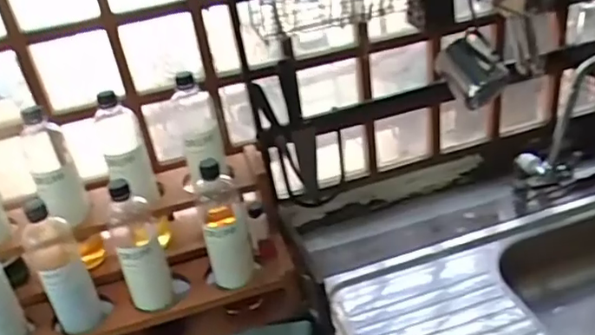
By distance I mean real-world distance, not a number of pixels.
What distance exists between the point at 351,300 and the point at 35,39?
28.30 inches

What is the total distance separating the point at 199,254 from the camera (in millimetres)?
977

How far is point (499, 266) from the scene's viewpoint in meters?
1.05

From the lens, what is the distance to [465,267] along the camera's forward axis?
105.0 centimetres

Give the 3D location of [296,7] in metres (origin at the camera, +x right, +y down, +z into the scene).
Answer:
(-0.002, -0.247, 0.912)

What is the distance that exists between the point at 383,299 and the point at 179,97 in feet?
1.63

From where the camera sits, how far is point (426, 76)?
4.145ft

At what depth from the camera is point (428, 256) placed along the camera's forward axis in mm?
1079

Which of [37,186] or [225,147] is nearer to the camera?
[37,186]

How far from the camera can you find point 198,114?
0.99 meters

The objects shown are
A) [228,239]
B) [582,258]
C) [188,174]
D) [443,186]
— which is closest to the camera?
[228,239]

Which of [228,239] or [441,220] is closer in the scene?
[228,239]

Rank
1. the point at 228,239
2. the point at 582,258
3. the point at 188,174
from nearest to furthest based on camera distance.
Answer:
the point at 228,239 → the point at 188,174 → the point at 582,258

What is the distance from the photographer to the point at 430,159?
3.986 ft

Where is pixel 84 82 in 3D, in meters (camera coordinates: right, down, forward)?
(-0.368, -0.148, 1.022)

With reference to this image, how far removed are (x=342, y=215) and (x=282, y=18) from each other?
0.43 m

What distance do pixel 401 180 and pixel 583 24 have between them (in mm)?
440

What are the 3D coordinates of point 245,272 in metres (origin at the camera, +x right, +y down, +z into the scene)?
(-0.082, 0.167, 0.942)

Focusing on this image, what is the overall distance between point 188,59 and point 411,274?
1.796 feet

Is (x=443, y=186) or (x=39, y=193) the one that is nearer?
(x=39, y=193)

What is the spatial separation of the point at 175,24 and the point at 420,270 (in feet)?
1.98

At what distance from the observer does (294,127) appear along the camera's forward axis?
106.0 centimetres

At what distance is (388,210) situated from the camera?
1204mm
